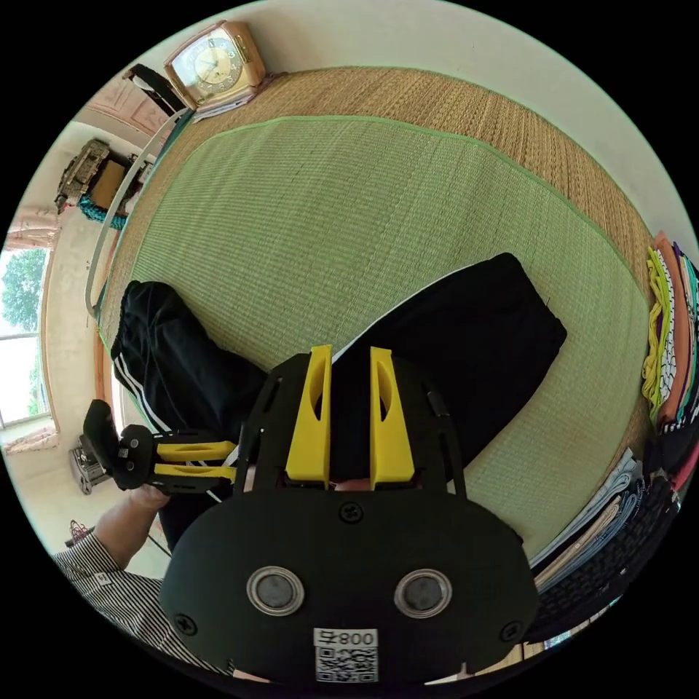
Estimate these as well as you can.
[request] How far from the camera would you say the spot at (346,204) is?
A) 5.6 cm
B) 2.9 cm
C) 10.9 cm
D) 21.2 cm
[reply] D
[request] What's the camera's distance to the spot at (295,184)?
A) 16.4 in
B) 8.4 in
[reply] B
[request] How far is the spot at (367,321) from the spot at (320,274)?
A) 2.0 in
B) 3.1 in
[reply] B
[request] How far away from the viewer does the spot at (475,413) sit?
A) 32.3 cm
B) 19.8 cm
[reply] B
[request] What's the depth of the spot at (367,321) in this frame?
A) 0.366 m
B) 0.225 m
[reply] B
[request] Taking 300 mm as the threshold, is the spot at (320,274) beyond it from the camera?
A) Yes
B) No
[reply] B
